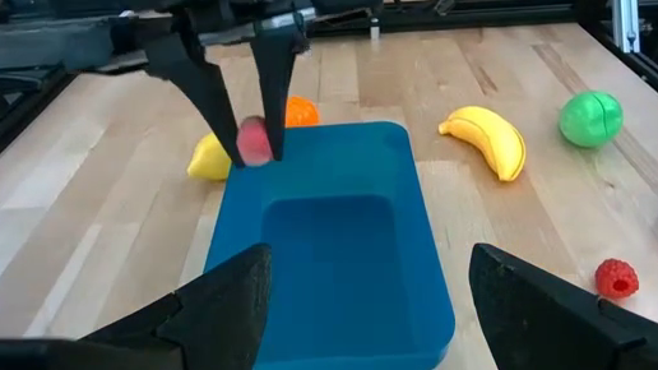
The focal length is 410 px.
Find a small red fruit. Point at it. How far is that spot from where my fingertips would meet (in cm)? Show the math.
Where the fingertips would meet: pixel (375, 263), depth ≈ 11.0 cm
Small red fruit: pixel (617, 280), depth ≈ 25.7 cm
Forward = object depth - fingertip depth = 25.7 - 11.0 = 14.7 cm
Right of the fingertips ≈ 16.7 cm
Down from the fingertips ≈ 3.7 cm
Distance = √(forward² + right² + down²) = √(14.7² + 16.7² + 3.7²) = 22.6 cm
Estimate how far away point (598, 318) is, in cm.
6.5
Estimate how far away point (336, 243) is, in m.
0.314
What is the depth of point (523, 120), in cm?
42.4
